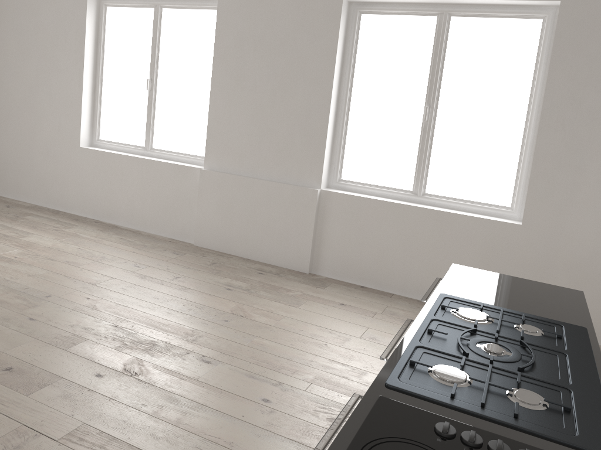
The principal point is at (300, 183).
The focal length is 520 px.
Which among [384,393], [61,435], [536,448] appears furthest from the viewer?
[61,435]

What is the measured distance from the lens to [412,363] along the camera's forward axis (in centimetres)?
144

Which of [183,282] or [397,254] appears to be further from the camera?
[397,254]

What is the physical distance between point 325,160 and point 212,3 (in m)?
2.11

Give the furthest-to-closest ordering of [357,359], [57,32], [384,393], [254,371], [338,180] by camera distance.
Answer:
[57,32] > [338,180] > [357,359] > [254,371] > [384,393]

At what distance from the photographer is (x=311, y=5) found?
4824mm

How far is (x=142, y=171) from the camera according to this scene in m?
5.82

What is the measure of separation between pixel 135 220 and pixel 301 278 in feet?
7.31

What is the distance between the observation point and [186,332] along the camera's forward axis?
347cm

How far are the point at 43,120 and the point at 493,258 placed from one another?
5.40m

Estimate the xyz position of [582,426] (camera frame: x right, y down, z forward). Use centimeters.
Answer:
(66, 57, 121)

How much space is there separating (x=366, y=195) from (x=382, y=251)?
54 cm

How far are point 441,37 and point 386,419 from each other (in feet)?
13.0

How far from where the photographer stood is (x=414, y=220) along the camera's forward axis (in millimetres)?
4590

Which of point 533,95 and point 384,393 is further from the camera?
point 533,95

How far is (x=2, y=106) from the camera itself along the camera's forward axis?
670 centimetres

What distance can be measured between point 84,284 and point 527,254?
11.7 feet

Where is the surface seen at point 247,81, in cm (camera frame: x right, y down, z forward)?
(-53, -102, 517)

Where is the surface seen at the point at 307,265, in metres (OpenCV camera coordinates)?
(0.07, 0.79, 4.99)

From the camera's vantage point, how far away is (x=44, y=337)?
125 inches

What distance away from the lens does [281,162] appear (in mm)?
5090

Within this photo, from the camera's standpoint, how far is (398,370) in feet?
4.55
